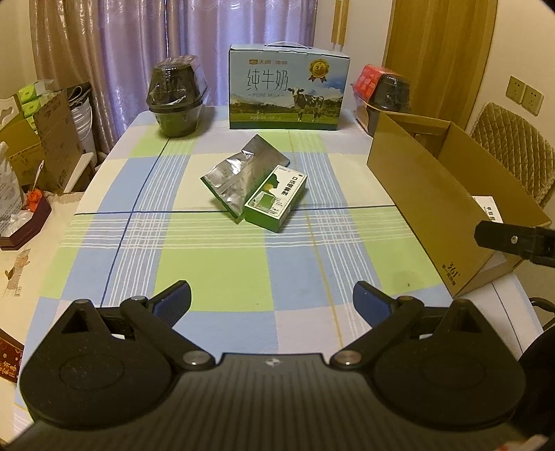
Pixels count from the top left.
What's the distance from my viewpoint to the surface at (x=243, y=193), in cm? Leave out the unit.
39.0
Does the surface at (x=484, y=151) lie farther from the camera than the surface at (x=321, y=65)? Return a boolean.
False
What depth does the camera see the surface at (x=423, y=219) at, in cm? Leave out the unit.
36.1
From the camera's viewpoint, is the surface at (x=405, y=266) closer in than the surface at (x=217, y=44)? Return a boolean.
True
